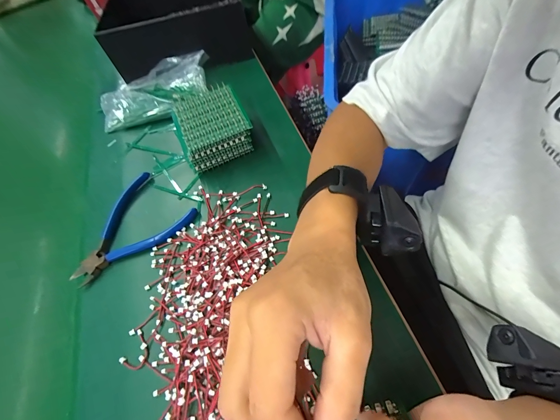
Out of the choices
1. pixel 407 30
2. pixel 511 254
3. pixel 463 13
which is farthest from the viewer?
pixel 407 30

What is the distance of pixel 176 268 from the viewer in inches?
11.49

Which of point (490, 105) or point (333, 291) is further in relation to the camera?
point (490, 105)

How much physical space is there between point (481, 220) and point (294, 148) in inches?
9.60

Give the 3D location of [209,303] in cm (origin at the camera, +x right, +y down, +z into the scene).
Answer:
(-6.8, 8.9, 25.6)

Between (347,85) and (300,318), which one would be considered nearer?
(300,318)

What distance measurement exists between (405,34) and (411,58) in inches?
24.28

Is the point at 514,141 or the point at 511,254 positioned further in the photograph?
the point at 511,254

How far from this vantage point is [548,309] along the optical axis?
28.2 centimetres

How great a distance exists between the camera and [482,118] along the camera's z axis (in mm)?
244

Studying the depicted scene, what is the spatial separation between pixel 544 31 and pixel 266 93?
32.8 centimetres

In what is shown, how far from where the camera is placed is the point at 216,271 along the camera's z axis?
0.27m

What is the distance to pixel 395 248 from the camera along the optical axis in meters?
0.21

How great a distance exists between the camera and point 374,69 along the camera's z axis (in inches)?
11.63

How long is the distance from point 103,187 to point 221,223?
122.1cm

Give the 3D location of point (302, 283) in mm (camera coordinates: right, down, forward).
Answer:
(12, 38, 140)

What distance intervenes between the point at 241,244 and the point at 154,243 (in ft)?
0.34

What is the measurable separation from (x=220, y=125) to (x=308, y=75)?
986mm

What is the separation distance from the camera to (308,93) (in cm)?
78.4

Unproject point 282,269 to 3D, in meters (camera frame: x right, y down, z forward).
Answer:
(0.002, 0.034, 0.155)

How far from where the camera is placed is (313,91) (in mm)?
782

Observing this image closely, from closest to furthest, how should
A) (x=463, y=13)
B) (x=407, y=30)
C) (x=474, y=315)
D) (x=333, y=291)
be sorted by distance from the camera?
(x=333, y=291) < (x=463, y=13) < (x=474, y=315) < (x=407, y=30)

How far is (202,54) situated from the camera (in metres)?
0.45
